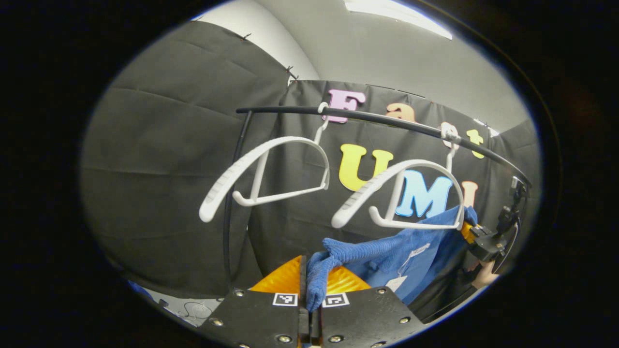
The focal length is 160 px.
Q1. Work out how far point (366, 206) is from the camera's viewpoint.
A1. It's 83.4 centimeters away.

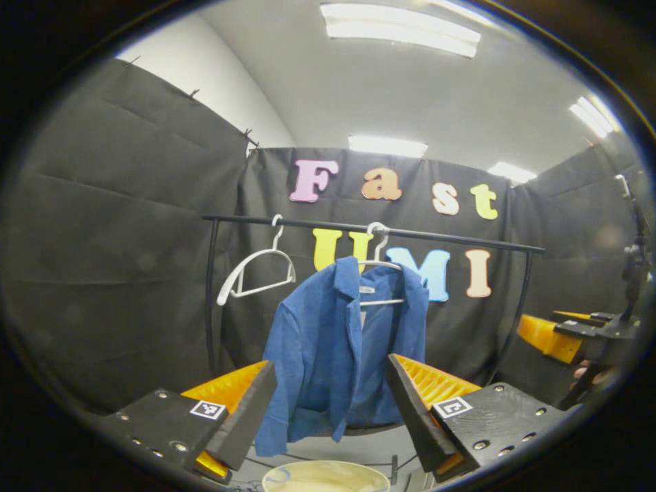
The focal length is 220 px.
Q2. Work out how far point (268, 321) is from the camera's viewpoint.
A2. It's 112.5 centimeters away.

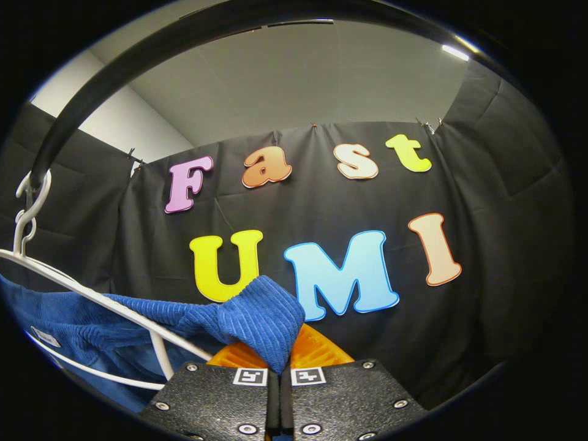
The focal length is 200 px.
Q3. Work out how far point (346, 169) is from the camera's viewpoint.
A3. It's 81.5 centimeters away.

